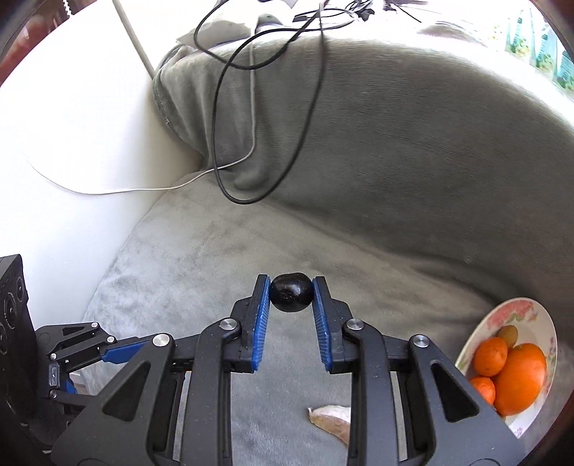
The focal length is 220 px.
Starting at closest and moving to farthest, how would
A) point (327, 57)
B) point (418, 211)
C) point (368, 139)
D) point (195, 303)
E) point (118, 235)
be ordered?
point (327, 57)
point (368, 139)
point (418, 211)
point (195, 303)
point (118, 235)

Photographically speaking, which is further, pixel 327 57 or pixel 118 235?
pixel 118 235

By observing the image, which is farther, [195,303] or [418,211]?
[195,303]

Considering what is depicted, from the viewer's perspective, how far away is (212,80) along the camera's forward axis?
19.0cm

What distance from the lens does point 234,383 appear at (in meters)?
0.177

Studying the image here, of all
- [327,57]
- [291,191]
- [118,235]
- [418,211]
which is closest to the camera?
[327,57]

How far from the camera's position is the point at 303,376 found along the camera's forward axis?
170mm

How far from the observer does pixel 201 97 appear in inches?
8.85

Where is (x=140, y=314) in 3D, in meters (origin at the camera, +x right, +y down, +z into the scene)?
(-0.205, 0.123, 0.239)

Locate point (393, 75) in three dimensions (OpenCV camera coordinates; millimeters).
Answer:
(63, -89, 98)

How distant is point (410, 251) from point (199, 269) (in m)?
0.249

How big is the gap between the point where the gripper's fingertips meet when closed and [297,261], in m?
0.107

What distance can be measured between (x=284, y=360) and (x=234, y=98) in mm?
266

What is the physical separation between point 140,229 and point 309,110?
1.108 feet

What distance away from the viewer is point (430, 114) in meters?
0.102

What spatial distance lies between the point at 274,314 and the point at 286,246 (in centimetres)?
7.7

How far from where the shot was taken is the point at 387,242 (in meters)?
0.229

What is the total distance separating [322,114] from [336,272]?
0.492ft

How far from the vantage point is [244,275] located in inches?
9.48

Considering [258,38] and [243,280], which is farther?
[243,280]

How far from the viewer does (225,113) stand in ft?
0.755

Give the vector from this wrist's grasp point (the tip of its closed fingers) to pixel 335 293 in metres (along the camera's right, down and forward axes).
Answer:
(0.046, 0.030, 0.079)

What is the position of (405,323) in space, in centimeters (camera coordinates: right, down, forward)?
(11.1, 9.2, 17.2)

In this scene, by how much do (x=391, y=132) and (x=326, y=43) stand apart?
3.00 inches

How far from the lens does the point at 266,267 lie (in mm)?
239

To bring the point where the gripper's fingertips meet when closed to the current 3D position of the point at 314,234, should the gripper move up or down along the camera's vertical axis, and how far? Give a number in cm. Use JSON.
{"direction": "up", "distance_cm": 2.7}

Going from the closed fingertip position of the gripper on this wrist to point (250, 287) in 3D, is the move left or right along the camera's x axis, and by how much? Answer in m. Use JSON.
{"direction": "left", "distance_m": 0.041}
